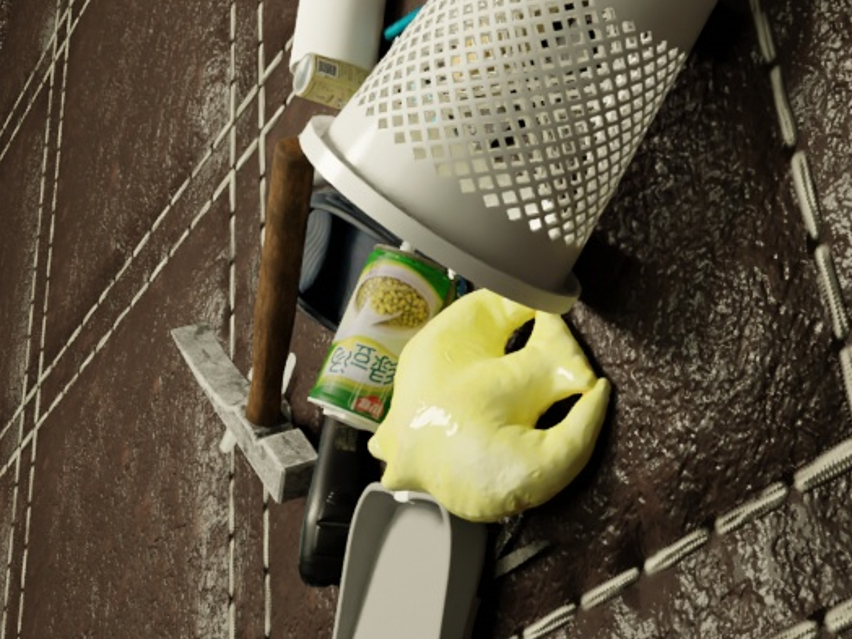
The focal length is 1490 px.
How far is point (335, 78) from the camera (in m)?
1.218
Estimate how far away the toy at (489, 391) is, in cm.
92.9
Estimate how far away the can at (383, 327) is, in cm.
102.3
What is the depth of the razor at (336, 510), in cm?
111.8
